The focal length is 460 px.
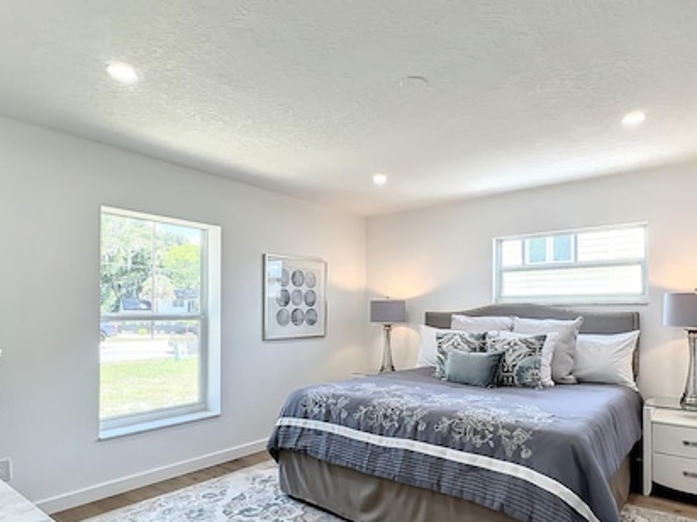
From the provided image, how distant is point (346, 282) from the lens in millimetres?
5121

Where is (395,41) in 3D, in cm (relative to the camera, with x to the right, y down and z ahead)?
(21, -90, 201)

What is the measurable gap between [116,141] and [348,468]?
8.57ft

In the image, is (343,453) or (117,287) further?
(117,287)

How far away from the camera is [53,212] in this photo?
10.3ft

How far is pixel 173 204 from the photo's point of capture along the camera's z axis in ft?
12.2

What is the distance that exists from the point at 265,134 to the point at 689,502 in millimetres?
3656

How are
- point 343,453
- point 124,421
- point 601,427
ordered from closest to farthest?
point 601,427 → point 343,453 → point 124,421

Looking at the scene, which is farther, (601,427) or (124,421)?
(124,421)

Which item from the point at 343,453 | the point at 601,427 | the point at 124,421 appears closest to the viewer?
the point at 601,427

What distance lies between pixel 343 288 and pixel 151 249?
2007 millimetres

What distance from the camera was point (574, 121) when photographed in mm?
2659

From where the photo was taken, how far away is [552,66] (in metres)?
2.12

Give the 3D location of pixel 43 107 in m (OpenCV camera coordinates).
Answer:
(-1.66, -0.82, 2.84)

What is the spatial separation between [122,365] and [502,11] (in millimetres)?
3314

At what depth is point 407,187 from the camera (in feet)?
13.6

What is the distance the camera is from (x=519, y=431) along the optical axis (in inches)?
77.0

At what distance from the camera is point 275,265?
4391 millimetres

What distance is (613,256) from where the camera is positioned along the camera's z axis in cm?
360

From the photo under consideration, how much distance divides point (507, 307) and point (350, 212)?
209 cm

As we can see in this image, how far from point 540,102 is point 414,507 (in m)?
2.28

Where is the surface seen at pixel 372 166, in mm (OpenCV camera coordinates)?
(208, -705, 3619)

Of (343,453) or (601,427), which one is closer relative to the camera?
(601,427)
